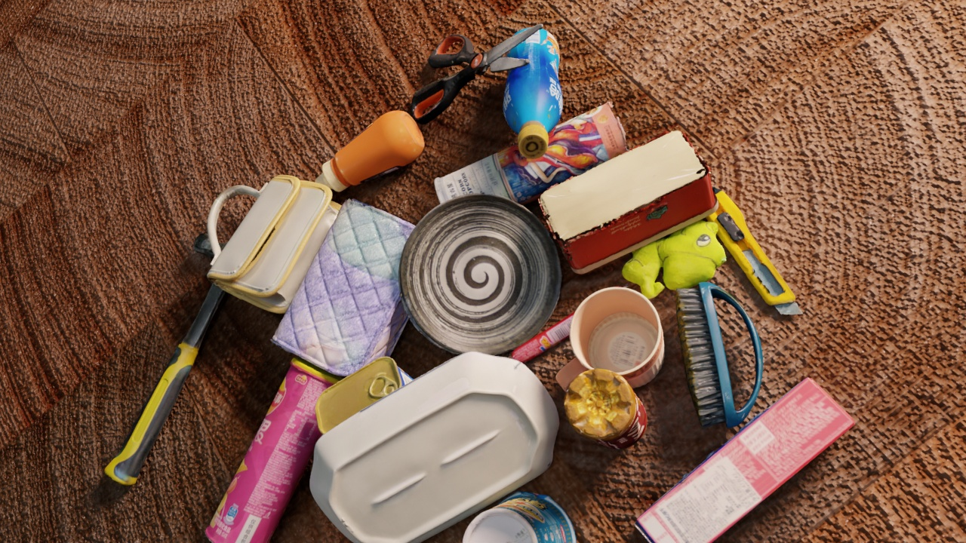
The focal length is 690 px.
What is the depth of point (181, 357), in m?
0.861
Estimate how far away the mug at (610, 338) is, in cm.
67.8
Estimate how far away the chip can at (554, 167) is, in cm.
78.2
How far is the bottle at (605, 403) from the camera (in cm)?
62.7
